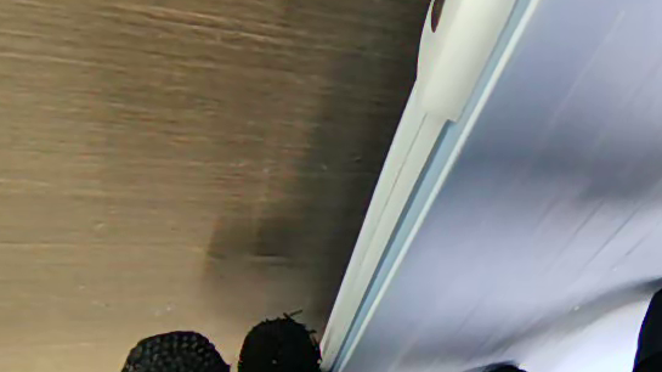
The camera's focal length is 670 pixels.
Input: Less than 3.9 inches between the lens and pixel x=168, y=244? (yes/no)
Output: no
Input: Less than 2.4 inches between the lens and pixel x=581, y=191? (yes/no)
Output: no
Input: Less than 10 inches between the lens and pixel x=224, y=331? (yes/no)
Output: yes
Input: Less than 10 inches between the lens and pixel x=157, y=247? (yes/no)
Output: yes
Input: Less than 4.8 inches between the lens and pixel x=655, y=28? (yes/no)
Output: yes
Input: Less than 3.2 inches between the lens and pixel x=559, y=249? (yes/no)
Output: no
